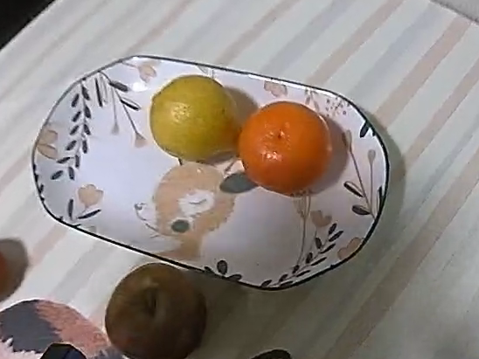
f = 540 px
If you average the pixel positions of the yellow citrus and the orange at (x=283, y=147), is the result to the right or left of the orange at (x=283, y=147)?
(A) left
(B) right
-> A
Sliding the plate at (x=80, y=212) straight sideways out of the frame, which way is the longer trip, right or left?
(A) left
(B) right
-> B
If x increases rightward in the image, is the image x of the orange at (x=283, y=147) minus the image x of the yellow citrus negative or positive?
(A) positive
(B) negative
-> A
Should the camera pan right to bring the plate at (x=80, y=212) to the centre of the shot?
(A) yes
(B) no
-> B
